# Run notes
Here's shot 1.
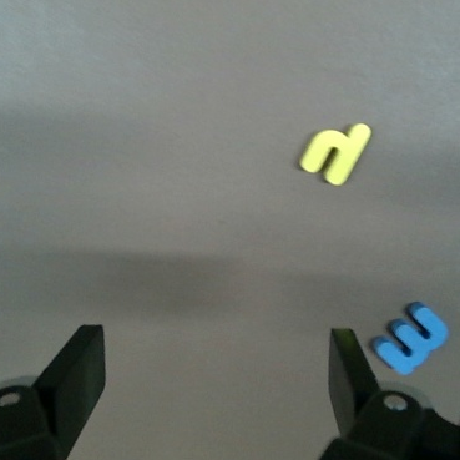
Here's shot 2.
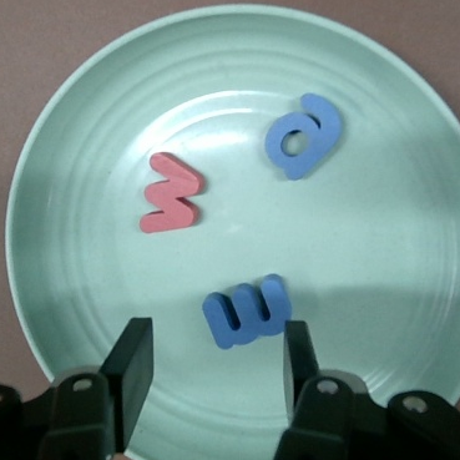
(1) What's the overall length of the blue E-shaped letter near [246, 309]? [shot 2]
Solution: 3.7 centimeters
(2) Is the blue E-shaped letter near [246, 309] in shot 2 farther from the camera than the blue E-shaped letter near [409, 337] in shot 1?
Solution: No
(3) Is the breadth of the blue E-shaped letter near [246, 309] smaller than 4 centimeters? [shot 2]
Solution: Yes
